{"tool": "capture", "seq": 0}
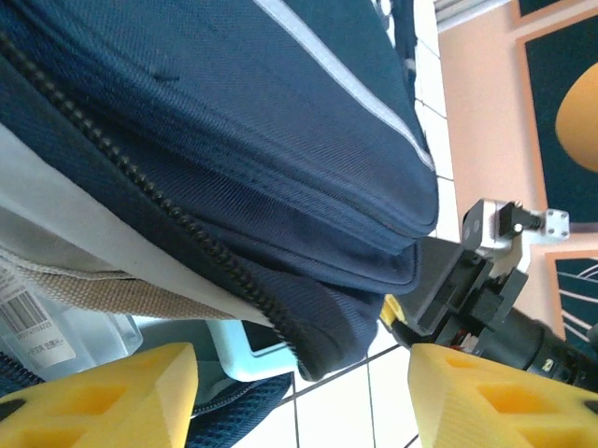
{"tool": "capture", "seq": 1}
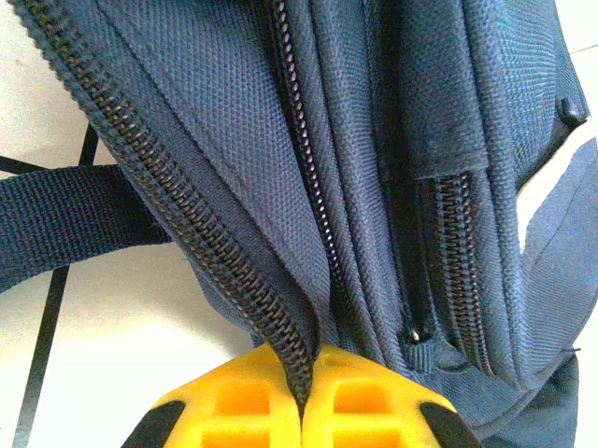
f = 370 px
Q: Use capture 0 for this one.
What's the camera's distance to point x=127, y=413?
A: 6.1 cm
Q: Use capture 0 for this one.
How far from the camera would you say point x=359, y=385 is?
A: 32.0 cm
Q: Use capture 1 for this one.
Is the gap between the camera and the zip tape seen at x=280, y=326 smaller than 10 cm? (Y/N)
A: Y
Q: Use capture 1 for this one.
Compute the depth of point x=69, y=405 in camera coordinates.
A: 11.0 cm
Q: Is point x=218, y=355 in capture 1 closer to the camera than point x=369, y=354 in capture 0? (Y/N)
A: Y
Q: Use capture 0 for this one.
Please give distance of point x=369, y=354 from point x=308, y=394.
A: 8.8 cm
